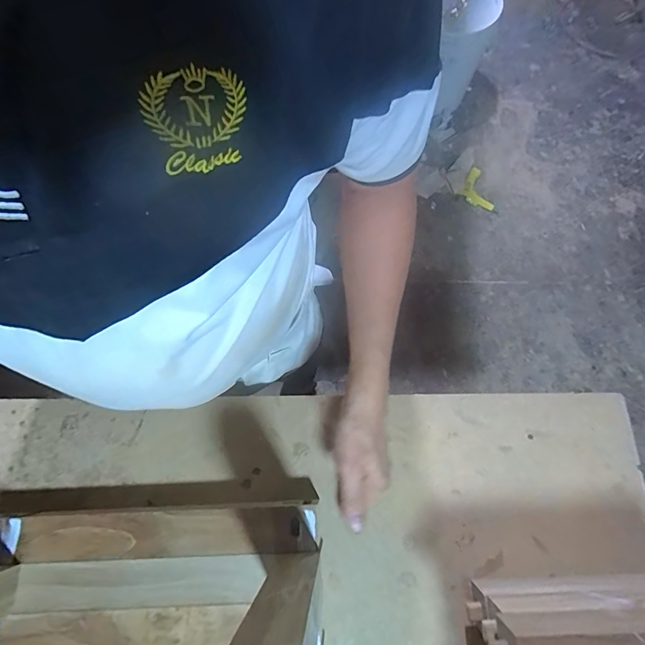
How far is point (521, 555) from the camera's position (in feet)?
1.441

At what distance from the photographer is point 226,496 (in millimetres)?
482

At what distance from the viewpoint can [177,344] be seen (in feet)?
0.962

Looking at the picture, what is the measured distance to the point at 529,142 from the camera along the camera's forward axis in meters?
1.704

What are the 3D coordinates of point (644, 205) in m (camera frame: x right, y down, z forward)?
(1.301, -0.471, 1.491)

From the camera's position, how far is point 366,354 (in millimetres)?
392

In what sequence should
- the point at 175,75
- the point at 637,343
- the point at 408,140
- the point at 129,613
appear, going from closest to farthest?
the point at 175,75 → the point at 408,140 → the point at 129,613 → the point at 637,343

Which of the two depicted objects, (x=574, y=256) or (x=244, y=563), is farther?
(x=574, y=256)

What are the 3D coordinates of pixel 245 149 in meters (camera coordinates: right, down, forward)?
(-0.041, -0.093, 0.208)

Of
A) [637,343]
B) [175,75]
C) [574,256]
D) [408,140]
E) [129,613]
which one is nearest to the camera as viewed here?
[175,75]

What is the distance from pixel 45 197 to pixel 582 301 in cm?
159.4

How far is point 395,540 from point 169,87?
482 mm

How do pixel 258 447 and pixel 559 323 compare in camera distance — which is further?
pixel 559 323

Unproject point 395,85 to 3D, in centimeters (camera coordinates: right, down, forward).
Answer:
(4.8, -15.4, 24.7)

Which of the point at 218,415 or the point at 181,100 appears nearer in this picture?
the point at 181,100

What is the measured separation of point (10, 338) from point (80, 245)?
0.107m

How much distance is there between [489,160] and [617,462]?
1529 millimetres

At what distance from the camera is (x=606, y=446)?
1.511 ft

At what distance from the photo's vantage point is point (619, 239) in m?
1.458

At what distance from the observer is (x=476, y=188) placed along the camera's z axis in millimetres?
1601

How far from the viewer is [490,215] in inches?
60.46

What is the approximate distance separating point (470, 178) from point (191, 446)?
5.034 ft

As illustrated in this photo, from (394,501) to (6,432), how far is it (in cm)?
50.8
